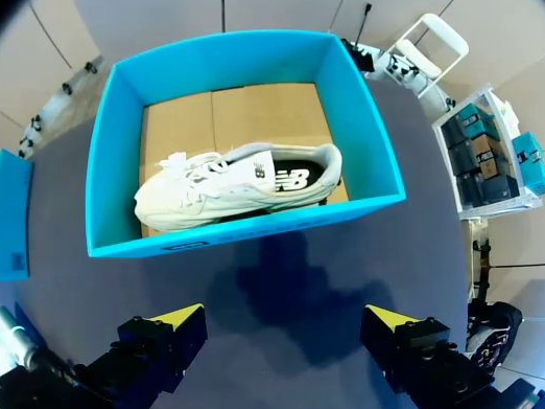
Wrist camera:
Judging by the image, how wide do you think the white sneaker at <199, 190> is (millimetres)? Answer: 75 mm
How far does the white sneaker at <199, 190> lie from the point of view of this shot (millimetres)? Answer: 238 mm
